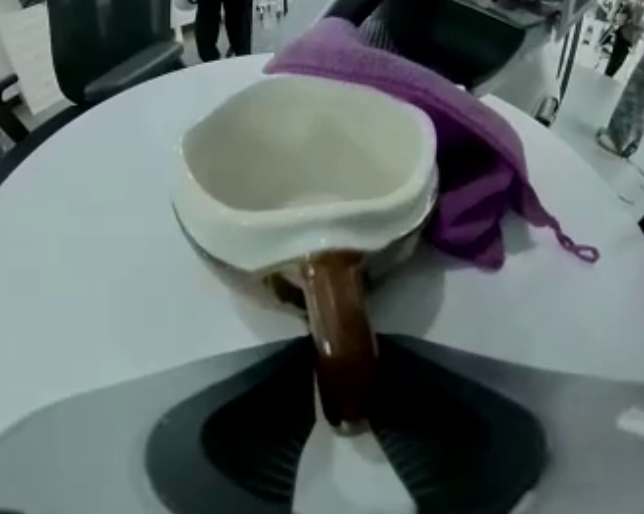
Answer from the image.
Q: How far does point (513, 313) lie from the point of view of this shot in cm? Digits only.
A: 13.2
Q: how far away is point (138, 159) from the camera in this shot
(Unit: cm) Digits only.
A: 19.9
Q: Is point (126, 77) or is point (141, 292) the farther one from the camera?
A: point (126, 77)
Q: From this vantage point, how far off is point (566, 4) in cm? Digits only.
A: 7.7
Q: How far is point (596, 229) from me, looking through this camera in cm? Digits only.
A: 15.7
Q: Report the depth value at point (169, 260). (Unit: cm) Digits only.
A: 15.4
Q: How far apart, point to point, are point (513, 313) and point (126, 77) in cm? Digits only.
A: 55.0
